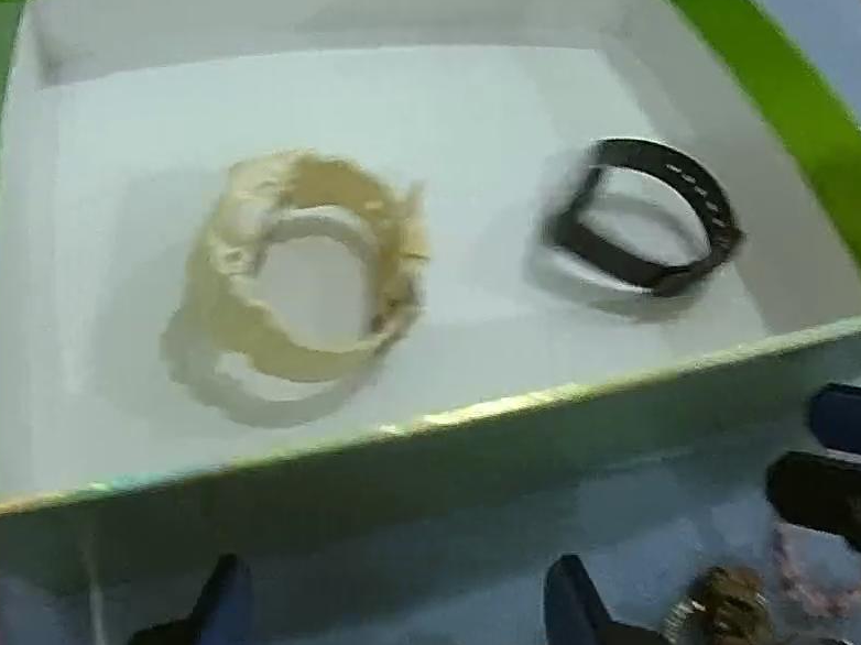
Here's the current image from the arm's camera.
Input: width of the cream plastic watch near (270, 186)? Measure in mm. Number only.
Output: 60
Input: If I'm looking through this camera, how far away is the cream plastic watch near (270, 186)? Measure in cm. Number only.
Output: 16.3
